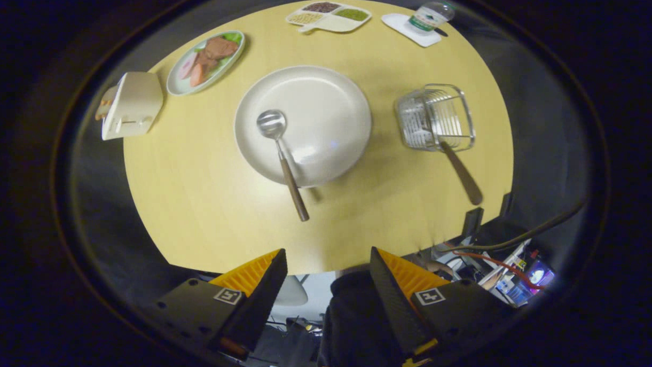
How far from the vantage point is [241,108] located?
22.9 cm

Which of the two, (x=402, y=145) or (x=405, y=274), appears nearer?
(x=405, y=274)

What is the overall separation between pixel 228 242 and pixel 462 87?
2.154ft

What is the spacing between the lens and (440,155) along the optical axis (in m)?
0.28

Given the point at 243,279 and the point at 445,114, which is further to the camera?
the point at 445,114

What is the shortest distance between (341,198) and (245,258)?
26.1 centimetres

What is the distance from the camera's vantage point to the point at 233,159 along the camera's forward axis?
0.28 meters

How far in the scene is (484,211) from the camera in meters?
0.32

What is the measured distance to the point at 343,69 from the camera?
9.49 inches

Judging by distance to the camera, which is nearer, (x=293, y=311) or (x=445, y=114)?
(x=445, y=114)

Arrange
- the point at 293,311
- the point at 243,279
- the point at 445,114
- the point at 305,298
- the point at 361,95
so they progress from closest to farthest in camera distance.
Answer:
1. the point at 243,279
2. the point at 361,95
3. the point at 445,114
4. the point at 305,298
5. the point at 293,311

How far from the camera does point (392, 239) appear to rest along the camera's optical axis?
31.6 centimetres

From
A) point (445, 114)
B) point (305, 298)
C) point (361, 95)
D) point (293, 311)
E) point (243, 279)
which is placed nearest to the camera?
point (243, 279)

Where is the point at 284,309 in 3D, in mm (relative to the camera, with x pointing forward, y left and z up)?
(1427, 488, -1598)

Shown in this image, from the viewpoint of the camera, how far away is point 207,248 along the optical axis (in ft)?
1.05

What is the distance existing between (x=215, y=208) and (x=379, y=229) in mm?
323

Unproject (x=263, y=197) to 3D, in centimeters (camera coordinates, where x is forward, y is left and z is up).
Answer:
(29.3, 11.0, -2.8)

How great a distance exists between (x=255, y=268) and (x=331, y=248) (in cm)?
23.6

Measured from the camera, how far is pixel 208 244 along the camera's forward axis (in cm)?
31.9

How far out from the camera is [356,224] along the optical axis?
30.5cm

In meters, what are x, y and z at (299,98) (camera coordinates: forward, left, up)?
(0.247, 0.044, 0.156)

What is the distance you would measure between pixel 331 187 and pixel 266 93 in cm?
21.2

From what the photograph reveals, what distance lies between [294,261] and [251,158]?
9.60 inches
